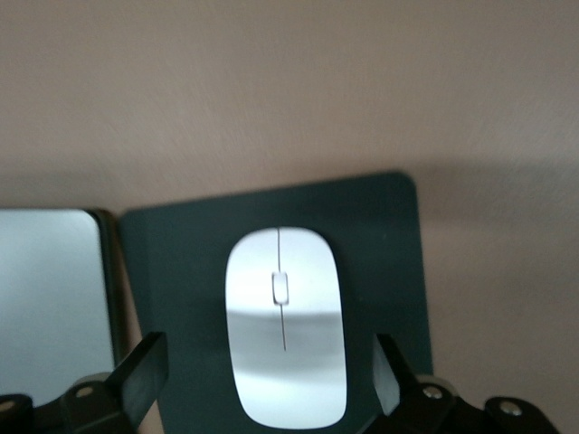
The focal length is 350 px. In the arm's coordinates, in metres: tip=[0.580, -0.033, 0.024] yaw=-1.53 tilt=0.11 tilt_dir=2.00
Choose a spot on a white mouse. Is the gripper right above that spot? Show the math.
White mouse: pixel (285, 316)
Going straight down, the gripper lands at: (273, 344)
Gap right in the image ≈ 0.006 m
Gap up in the image ≈ 0.015 m
Image right, in the arm's axes = (cos(yaw), sin(yaw)) = (cos(-1.53), sin(-1.53)) = (0.041, -0.999)
Image up, in the arm's axes = (-sin(yaw), cos(yaw)) = (0.999, 0.041)
Move = gap right · image right + gap up · image up = 0.006 · (0.041, -0.999) + 0.015 · (0.999, 0.041) = (0.015, -0.005) m
Target = tip + move = (0.580, -0.033) + (0.015, -0.005) = (0.595, -0.038) m
Distance to move = √(0.015² + (-0.005)²) = 0.016 m
Lined up (within 0.02 m)? 0.016 < 0.02, so yes
